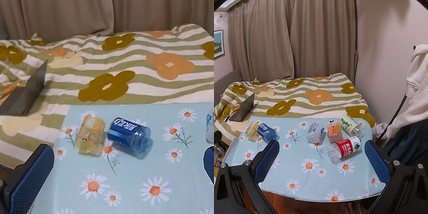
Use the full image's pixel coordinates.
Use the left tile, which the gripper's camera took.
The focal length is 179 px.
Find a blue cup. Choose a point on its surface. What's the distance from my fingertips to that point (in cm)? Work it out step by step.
Where the fingertips would meet: at (129, 141), depth ≈ 13.1 cm
Blue cup: at (130, 136), depth ≈ 38.3 cm
Forward = object depth − fingertip depth = 38.3 − 13.1 = 25.2 cm
Right of the fingertips ≈ 0.1 cm
Down from the fingertips ≈ 5.6 cm
Straight-line distance = √(forward² + right² + down²) = √(25.2² + 0.1² + 5.6²) = 25.8 cm
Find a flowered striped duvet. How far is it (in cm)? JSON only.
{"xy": [131, 69], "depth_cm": 97.5}
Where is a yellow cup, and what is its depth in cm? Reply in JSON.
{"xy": [91, 134], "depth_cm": 39.6}
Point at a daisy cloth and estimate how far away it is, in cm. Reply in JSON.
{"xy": [131, 193], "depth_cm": 33.1}
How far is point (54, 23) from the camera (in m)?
1.517
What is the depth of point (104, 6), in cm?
131.3
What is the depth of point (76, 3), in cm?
136.1
